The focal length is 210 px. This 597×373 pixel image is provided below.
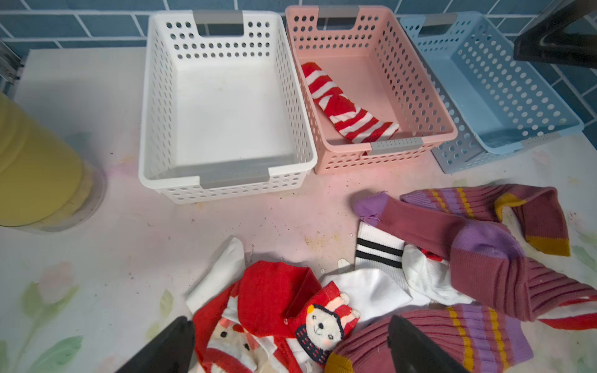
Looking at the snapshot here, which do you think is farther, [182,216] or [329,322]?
[182,216]

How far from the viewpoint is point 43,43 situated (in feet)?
1.289

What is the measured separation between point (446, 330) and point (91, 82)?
0.681m

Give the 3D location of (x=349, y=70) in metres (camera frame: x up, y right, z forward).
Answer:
(0.263, 0.126, 0.452)

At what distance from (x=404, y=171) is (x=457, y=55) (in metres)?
0.337

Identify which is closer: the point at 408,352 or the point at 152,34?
the point at 408,352

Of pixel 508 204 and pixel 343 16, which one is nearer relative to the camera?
pixel 508 204

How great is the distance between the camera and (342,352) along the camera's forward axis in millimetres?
240

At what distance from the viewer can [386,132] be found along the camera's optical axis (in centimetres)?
36.7

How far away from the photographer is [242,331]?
23.0 cm

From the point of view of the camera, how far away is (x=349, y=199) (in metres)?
0.345

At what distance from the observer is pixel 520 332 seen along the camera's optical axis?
0.288m

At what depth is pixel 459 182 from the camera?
1.252 ft

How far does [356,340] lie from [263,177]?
0.711 feet

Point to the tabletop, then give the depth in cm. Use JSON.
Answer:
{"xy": [162, 241], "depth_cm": 29.2}

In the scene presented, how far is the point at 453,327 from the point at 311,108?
0.343m

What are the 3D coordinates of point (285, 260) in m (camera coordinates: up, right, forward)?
(-0.082, -0.009, 0.301)

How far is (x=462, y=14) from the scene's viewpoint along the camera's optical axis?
0.431 m
